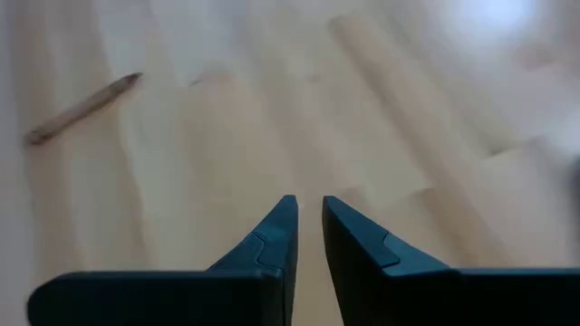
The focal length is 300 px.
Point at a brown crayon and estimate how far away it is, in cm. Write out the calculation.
Location: (81, 108)
Edges: (26, 142), (141, 75)
Size in pixels = sqrt((141 - 26)^2 + (142 - 75)^2) = 133 px
True size ≈ 9.6 cm
Depth = focal length * true size / size in pixels = 300 * 9.6 / 133 = 21.7 cm
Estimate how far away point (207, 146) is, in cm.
20.6
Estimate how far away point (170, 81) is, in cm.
22.8
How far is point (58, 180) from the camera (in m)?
0.204
